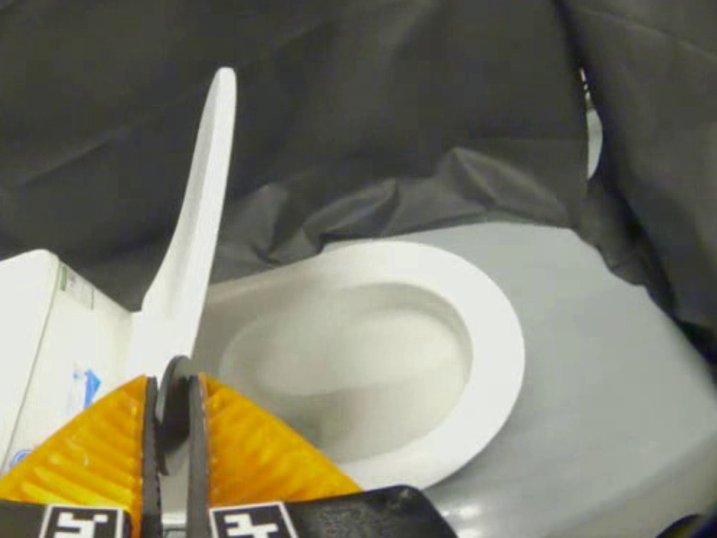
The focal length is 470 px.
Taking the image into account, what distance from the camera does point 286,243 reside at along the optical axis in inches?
51.82

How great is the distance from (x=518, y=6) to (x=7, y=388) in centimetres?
110.9

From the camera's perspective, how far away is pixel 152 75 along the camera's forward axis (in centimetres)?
78.6

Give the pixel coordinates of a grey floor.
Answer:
(612, 391)

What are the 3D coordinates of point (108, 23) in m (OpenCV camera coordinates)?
(-0.435, -0.529, 0.659)

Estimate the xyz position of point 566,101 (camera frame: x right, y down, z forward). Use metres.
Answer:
(0.504, -0.374, 0.904)

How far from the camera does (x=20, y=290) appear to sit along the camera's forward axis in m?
0.464

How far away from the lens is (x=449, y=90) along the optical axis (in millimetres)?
946

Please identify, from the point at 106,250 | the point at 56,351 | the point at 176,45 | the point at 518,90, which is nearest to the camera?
the point at 56,351

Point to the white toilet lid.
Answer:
(199, 218)

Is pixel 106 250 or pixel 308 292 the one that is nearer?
pixel 308 292

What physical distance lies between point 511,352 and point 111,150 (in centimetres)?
92.8

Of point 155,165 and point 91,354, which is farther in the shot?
point 155,165

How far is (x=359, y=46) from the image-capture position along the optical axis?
0.871 metres

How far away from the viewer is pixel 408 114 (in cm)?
100.4

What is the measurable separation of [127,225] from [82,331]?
0.672 metres

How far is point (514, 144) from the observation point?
1022 mm

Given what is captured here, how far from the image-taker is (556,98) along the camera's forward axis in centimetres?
93.8

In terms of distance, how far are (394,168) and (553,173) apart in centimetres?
40.7
